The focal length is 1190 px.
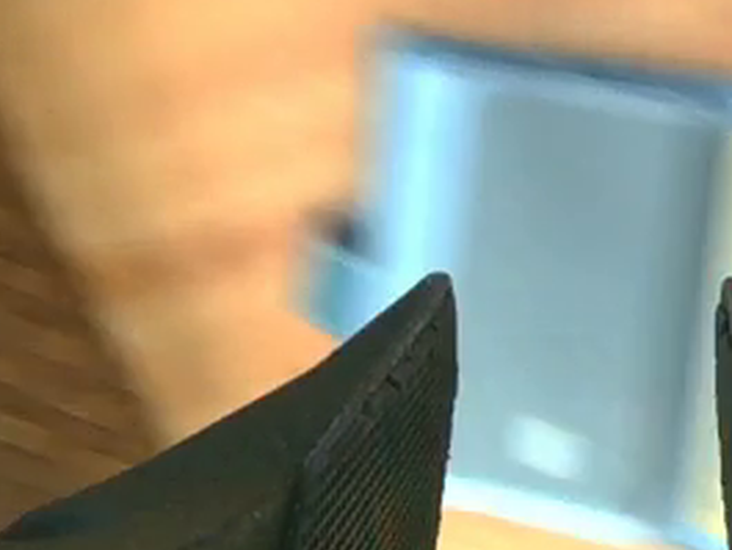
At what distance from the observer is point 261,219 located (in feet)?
0.978

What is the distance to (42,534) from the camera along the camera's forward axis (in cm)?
8.0

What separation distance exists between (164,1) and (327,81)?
4.8 centimetres

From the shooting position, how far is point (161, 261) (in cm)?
31.7

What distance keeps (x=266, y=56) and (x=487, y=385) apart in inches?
3.72

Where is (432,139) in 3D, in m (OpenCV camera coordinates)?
(0.014, -0.028, 0.250)

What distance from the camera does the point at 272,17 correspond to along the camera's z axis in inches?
11.19

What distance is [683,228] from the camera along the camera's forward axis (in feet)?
0.759

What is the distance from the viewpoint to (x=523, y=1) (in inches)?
9.87

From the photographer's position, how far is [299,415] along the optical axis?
0.103m

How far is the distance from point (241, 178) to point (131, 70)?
0.040 m

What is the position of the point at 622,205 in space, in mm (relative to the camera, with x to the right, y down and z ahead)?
(52, -14, 235)

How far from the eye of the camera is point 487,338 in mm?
254

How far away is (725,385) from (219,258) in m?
0.205

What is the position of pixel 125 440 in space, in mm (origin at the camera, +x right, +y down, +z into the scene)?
(-57, 40, 319)

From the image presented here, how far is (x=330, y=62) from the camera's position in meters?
0.279
